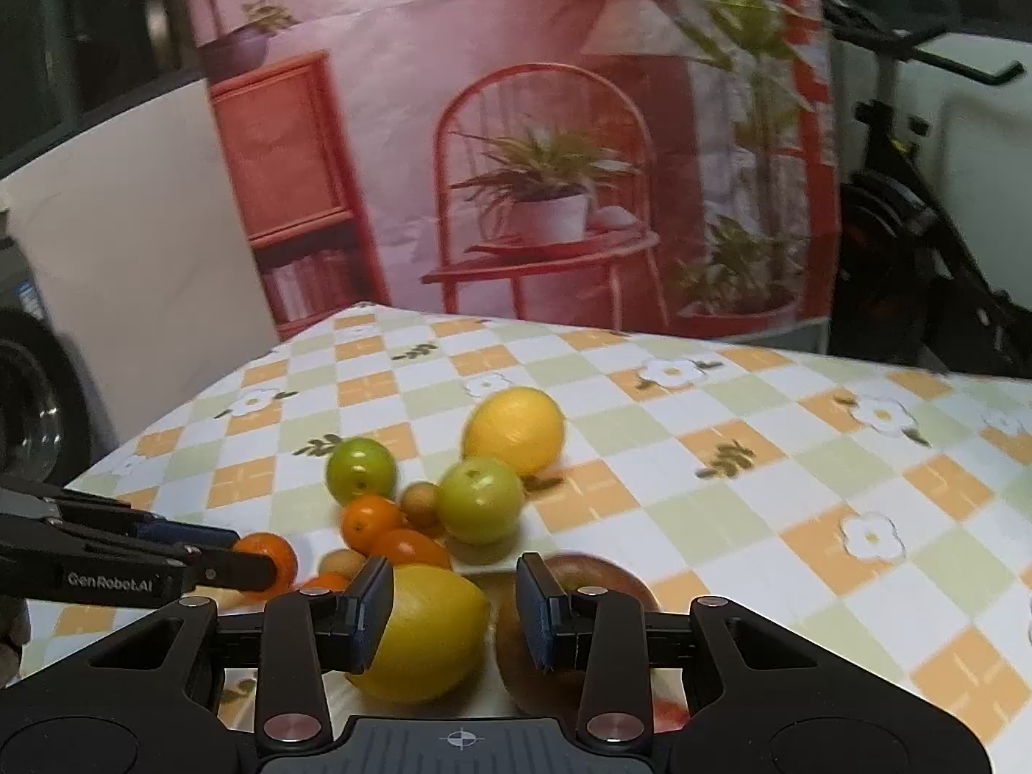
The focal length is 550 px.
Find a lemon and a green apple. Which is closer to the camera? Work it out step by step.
Lemon: at (518, 426), depth ≈ 31.4 cm
Green apple: at (482, 496), depth ≈ 27.8 cm
Depths: 27.8 < 31.4
Closer to the camera: green apple
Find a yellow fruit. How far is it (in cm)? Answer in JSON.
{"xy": [433, 638], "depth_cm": 19.3}
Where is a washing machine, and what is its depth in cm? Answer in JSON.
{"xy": [4, 350], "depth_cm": 89.0}
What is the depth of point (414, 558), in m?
0.26
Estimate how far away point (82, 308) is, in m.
1.10
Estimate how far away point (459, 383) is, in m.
0.47
